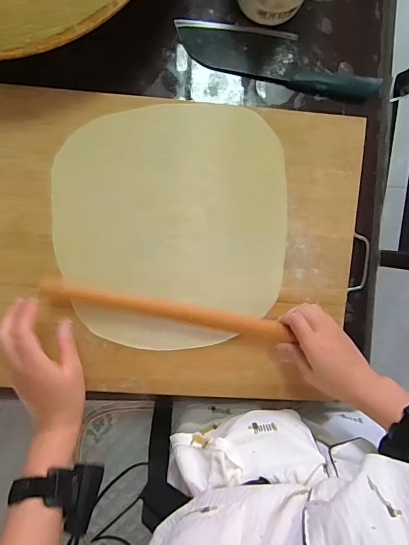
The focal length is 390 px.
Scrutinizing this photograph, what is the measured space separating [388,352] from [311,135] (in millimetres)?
1405

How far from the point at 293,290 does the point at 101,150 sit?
1.079 feet

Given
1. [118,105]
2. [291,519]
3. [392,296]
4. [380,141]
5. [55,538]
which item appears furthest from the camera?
[392,296]

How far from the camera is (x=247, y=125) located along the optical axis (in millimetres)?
524

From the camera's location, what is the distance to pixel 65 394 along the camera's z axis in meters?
0.427

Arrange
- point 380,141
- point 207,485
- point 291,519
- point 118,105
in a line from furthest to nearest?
1. point 380,141
2. point 118,105
3. point 207,485
4. point 291,519

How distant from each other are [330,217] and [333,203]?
0.020 metres

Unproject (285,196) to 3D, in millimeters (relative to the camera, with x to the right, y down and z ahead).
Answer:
(114, -107, 547)

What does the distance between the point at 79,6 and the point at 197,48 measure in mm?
183

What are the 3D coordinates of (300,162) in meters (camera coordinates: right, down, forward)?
(0.134, -0.154, 0.542)

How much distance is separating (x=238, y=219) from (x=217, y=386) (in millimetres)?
246

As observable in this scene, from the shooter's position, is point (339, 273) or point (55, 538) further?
point (339, 273)

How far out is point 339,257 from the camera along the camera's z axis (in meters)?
0.562

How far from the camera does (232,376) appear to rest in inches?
22.72

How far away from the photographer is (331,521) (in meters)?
0.253

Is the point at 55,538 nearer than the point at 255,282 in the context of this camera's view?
Yes

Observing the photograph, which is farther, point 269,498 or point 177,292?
point 177,292

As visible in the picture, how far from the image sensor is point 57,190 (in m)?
0.522

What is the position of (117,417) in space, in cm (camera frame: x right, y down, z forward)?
(-20.5, 34.1, 91.7)

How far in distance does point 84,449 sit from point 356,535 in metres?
0.795

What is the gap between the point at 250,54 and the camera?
544 millimetres

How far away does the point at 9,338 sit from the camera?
1.362 feet

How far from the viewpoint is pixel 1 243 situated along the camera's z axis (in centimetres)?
52.4
